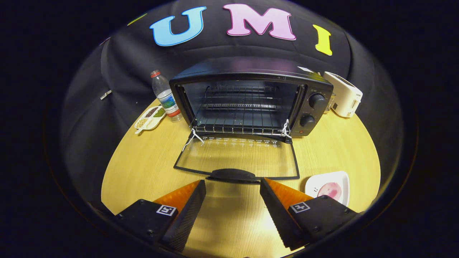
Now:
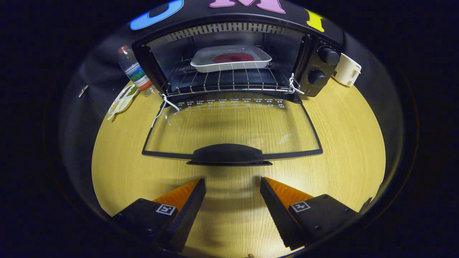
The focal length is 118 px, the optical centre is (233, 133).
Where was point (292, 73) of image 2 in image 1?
[287, 119]
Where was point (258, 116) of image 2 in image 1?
[258, 151]
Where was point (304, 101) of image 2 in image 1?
[297, 140]
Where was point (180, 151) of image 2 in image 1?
[201, 169]
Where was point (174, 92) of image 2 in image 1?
[200, 126]
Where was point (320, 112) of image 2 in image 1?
[311, 148]
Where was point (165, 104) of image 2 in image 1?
[194, 136]
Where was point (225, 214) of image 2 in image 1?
[226, 216]
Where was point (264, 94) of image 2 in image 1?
[264, 136]
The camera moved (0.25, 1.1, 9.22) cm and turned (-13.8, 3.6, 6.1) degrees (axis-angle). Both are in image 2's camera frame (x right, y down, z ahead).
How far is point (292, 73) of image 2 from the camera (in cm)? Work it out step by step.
In image 1: (287, 119)
Lens distortion: too large to triangulate
Depth by eye ≈ 15.3 cm
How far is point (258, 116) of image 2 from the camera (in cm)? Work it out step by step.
In image 1: (258, 151)
Lens distortion: small
With the camera's turn undone = (258, 151) rotated by (13.8, -3.6, -6.1) degrees = (250, 120)
Parallax in x = 250 - 258 = -8 px, too small to triangulate
Depth by eye ≈ 20.0 cm
